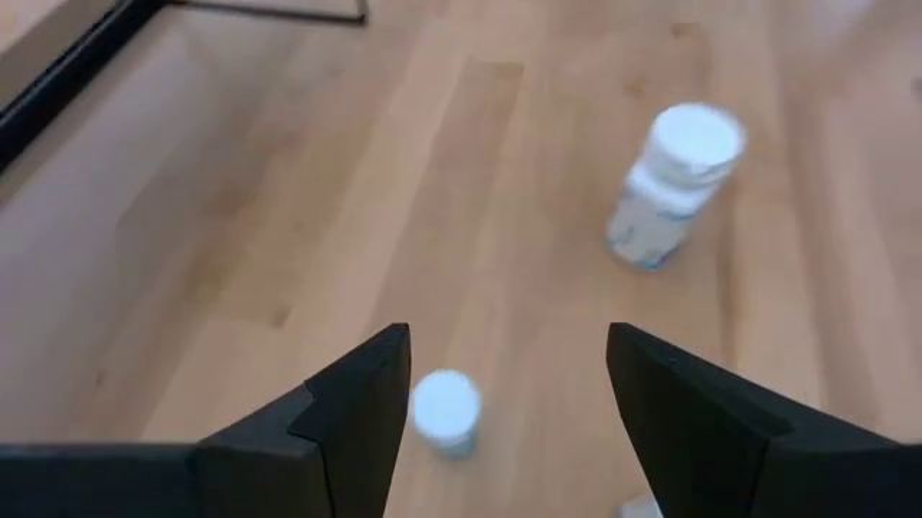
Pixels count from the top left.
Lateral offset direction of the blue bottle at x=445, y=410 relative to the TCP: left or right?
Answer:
left
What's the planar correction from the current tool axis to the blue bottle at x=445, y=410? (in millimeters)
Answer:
17 millimeters to the left, 56 millimeters down
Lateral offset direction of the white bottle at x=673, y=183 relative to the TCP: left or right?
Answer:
right
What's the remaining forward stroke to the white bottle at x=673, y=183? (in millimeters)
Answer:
116 millimeters
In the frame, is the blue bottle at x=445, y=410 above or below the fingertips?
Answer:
below
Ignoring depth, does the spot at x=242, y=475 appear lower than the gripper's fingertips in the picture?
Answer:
yes
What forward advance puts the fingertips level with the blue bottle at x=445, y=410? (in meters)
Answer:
0.048 meters
